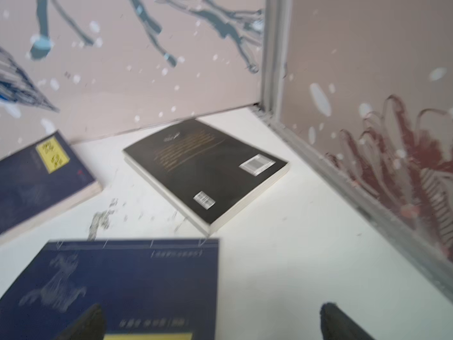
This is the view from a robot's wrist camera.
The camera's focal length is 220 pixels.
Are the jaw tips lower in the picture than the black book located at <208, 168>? yep
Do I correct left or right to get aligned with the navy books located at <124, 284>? left
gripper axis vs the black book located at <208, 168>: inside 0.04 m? yep
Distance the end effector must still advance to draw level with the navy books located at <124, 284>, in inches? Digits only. 2.8
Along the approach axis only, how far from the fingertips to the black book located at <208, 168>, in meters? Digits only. 0.212
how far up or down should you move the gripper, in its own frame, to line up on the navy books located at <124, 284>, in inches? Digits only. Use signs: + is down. 2.5
